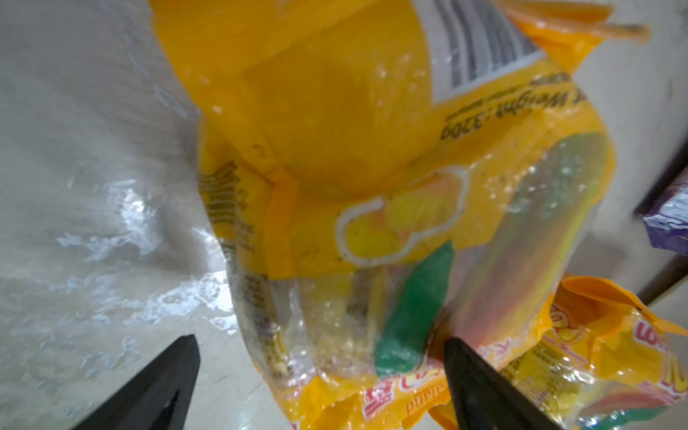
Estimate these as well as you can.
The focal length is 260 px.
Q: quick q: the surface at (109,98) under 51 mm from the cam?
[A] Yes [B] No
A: B
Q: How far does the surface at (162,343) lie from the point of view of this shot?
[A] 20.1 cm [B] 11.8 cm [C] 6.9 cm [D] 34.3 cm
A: B
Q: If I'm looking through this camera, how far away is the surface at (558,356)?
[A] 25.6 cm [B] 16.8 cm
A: B
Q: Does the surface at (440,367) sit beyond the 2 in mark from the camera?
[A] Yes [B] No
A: A
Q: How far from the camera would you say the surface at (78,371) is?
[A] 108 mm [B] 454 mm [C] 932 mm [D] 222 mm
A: A
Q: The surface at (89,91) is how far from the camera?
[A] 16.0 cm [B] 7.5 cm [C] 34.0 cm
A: B
